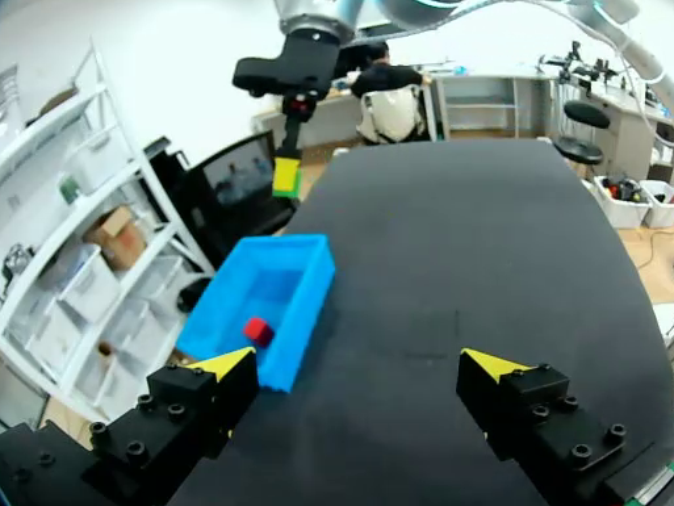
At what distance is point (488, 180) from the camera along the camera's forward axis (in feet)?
1.75

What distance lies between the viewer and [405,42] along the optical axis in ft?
7.42

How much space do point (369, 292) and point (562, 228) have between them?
1.202 ft

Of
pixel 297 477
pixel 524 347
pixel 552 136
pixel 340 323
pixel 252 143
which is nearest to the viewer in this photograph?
pixel 297 477

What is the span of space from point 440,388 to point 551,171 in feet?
1.89

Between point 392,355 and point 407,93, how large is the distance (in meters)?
1.95

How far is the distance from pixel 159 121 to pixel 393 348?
82.42 inches

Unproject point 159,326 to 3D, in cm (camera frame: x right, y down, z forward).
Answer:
(-93.4, 38.2, 120.2)

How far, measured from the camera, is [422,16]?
243mm

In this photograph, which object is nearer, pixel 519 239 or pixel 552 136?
pixel 519 239

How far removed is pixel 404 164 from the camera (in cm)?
68.7

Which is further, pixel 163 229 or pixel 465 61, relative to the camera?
pixel 465 61

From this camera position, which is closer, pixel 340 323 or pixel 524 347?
pixel 524 347

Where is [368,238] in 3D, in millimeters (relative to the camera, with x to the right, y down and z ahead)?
(57, -26, 498)

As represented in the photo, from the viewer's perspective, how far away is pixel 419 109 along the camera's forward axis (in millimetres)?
1928

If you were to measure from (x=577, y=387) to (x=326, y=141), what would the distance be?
11.095 feet

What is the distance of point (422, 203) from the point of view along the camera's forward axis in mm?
536

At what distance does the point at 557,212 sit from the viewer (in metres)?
0.40

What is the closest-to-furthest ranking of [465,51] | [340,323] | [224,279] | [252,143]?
[340,323] → [224,279] → [252,143] → [465,51]

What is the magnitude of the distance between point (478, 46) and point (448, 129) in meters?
1.04

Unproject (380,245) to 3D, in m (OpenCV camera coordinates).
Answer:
(0.075, -0.014, 0.474)

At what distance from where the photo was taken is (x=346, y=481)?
210 millimetres

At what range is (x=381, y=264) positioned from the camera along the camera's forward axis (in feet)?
1.44
